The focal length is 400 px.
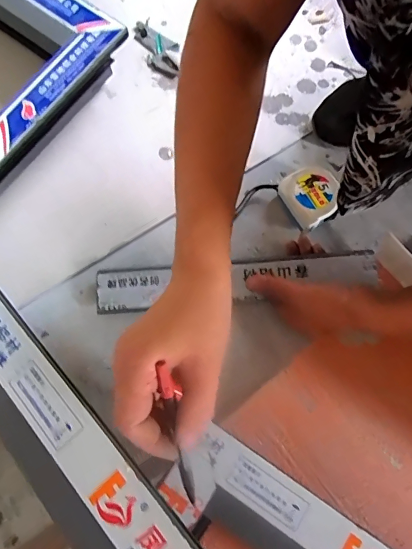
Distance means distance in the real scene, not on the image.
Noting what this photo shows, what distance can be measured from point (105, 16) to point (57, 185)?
20.3cm

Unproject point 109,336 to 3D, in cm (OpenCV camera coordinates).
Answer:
(-11.0, 7.1, 45.3)

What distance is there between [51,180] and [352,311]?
38.4 centimetres

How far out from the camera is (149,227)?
1.604 ft

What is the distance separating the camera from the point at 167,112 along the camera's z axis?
527 millimetres

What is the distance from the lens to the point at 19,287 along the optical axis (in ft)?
1.52

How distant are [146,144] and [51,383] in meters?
0.33

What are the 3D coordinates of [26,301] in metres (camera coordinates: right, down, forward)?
(-0.211, 0.032, 0.463)

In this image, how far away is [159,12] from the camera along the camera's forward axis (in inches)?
21.69

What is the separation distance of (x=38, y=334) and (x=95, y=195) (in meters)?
0.18

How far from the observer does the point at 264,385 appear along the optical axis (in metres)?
0.43

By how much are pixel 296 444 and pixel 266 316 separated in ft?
0.45

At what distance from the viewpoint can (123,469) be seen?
0.28 metres

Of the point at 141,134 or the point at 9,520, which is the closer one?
the point at 9,520

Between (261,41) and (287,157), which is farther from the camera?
(287,157)

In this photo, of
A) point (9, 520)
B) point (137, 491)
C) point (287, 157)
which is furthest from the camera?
point (287, 157)

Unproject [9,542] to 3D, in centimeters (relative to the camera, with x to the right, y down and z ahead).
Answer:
(-20.3, 27.6, 40.7)

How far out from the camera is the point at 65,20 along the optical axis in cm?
46.3

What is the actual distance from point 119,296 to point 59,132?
235 millimetres

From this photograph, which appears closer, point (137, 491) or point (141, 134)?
point (137, 491)

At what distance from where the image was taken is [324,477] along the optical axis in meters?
0.41

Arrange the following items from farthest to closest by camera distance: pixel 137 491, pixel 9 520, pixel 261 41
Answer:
1. pixel 9 520
2. pixel 261 41
3. pixel 137 491

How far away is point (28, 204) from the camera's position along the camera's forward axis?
48.1 centimetres
